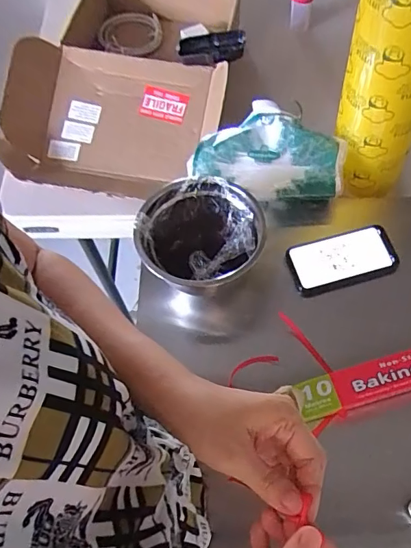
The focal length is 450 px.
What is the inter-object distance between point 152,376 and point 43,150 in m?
0.630

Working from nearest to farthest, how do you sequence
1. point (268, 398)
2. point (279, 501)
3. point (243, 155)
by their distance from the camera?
point (279, 501) → point (268, 398) → point (243, 155)

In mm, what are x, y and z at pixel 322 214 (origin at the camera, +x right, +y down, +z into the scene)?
(174, -84, 669)

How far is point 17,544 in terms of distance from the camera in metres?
0.214

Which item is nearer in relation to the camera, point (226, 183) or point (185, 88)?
point (226, 183)

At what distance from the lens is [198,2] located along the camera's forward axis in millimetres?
957

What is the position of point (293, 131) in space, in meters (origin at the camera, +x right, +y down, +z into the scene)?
(0.123, -0.189, 0.644)

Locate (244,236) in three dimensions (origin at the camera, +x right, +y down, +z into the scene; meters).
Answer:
(0.051, -0.044, 0.574)

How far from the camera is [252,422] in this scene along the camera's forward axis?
27.1 centimetres

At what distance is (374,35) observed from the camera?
1.734 feet

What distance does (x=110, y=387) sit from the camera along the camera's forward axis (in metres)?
0.272

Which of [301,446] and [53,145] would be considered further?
[53,145]

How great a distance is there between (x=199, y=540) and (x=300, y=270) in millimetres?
352

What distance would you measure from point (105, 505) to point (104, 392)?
0.078 meters

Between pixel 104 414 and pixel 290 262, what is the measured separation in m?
0.403

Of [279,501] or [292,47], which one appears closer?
[279,501]

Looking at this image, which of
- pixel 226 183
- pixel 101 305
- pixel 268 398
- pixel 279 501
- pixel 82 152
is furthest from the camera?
pixel 82 152

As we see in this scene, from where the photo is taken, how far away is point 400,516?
1.500 feet

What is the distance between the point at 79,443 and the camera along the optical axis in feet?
0.796

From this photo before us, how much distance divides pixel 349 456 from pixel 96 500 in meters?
0.393

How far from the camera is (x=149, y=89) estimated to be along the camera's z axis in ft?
2.728

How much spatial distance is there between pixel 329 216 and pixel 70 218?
400 millimetres

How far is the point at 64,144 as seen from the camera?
0.830 m
